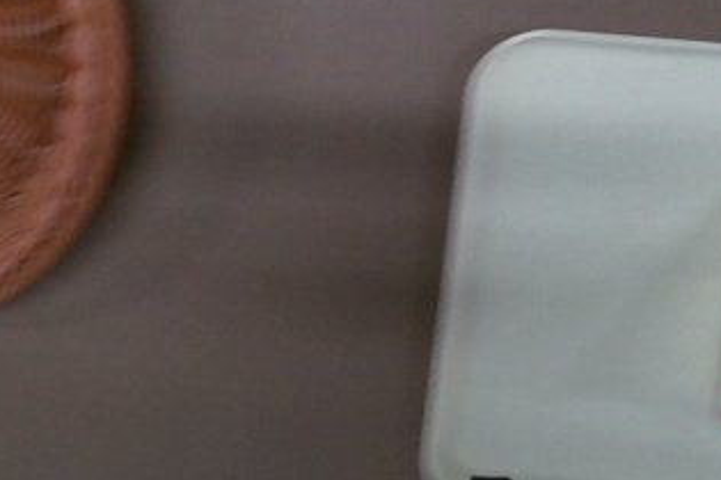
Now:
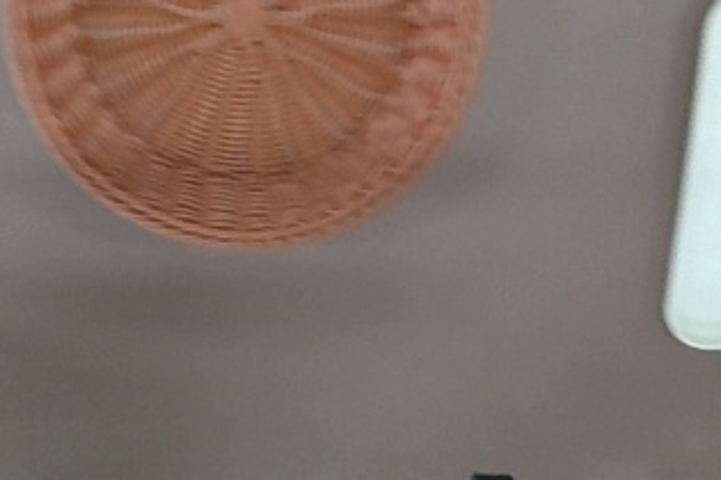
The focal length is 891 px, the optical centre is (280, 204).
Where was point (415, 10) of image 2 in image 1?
[67, 43]
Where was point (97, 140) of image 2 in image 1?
out of view
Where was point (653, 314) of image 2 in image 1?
[414, 455]
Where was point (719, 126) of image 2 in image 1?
[498, 221]
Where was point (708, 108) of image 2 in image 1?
[482, 196]
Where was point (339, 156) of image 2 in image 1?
out of view
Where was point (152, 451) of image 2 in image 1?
out of view
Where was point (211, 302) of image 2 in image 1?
out of view
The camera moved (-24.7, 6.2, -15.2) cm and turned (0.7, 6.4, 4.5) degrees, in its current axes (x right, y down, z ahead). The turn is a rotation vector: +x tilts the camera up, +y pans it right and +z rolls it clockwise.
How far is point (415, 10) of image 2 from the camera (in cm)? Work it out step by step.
In image 1: (67, 43)
Lens distortion: small
Without the rotation = (67, 43) rotated by (-0.7, -6.4, -4.5) degrees = (-53, 71)
Shift in x = -53 - 415 = -468 px
Pixels from centre = -53 - 280 = -333 px
Depth = (focal length × move right - pixels from centre × move ahead) / shift = (891 × (-24.7) - (-333) × (-15.2)) / (-468) = (-22007.7 - 5061.6) / (-468) = -27069.3 / (-468) = 57.8 cm
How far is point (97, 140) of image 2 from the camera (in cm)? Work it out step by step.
In image 1: out of view, so can't triangulate
Depth ≈ 57.8 cm
